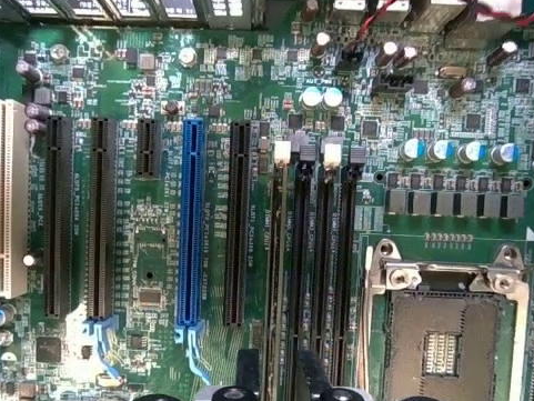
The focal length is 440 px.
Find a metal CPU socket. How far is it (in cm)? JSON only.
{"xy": [444, 339], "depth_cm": 19.8}
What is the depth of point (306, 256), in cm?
19.7
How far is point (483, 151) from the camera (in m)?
0.19
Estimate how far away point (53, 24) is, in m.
0.19
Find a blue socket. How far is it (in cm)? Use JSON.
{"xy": [188, 224], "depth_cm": 19.3}
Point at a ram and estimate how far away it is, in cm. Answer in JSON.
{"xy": [278, 290], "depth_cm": 19.7}
